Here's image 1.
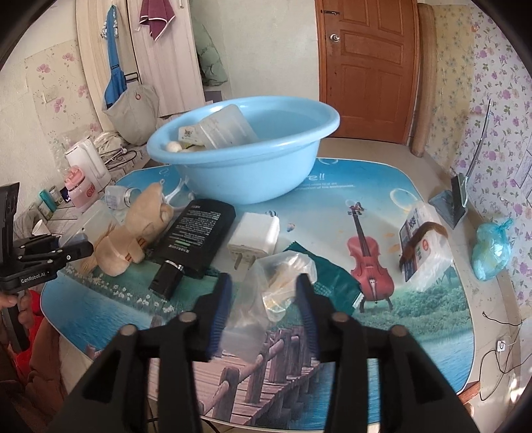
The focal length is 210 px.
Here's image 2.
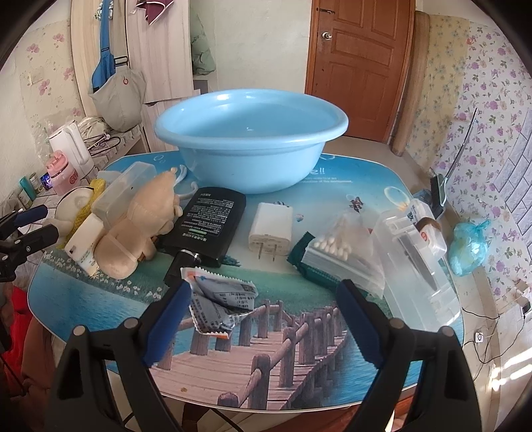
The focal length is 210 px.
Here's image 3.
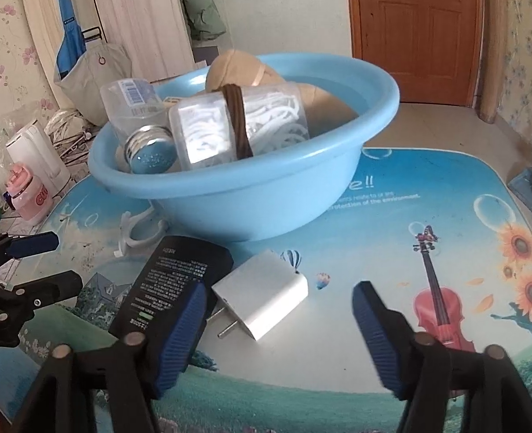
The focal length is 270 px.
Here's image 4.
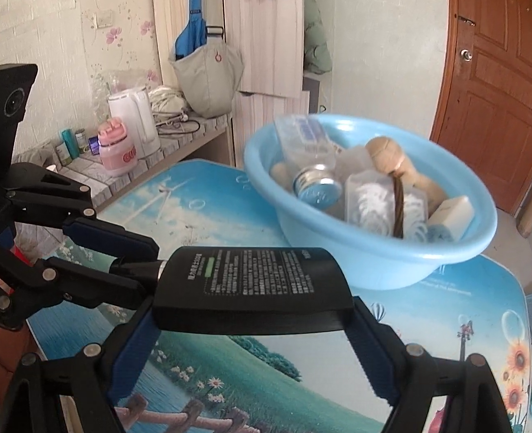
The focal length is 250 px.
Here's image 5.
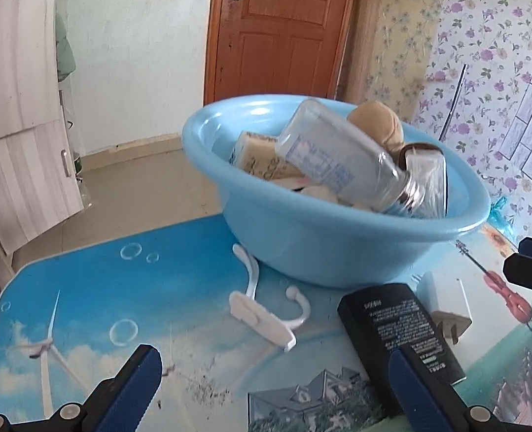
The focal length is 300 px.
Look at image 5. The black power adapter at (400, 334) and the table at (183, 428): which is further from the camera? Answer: the black power adapter
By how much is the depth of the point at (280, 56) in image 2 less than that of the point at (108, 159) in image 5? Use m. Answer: 0.306 meters
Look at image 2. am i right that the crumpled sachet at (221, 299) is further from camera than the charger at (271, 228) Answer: no
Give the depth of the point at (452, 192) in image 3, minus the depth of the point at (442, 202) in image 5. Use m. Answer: 0.038 meters
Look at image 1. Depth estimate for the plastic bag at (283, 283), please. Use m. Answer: 0.126 meters
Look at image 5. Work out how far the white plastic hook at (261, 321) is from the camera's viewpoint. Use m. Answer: 0.178 meters
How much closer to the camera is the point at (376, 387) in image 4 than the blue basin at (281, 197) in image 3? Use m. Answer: 0.089 meters
